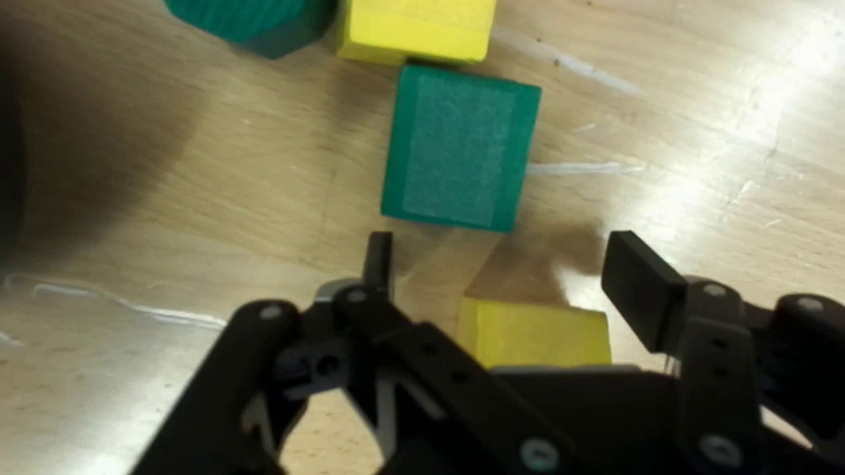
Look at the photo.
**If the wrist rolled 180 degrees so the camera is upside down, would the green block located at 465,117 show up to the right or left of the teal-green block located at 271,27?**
left

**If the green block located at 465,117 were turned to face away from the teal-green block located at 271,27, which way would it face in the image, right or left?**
right

